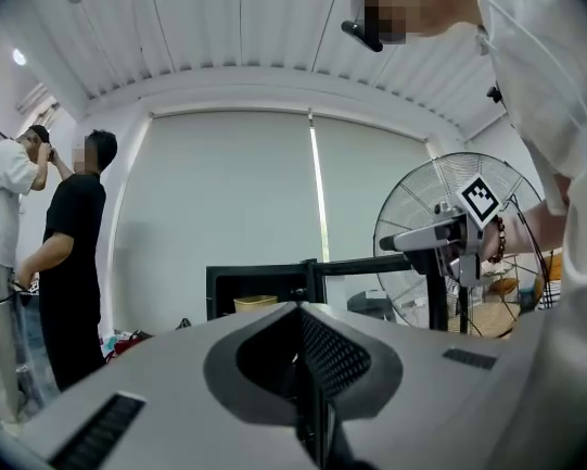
The scene depth at the open fridge at (264, 280) is 0.64 m.
distance from the surface at (240, 225) to the open fridge at (264, 280) is roughly 0.66 m
The surface at (304, 249) appears at a camera distance of 1.23 m.
The straight-line distance between the surface at (263, 214) and the surface at (343, 250) is 0.69 m.
The surface at (303, 75) has a depth from the camera of 1.22 m.
The z-distance from the camera to the surface at (250, 259) is 1.16 m.
A string stretched from the surface at (303, 75) to the surface at (162, 312) would measure 2.45 m.
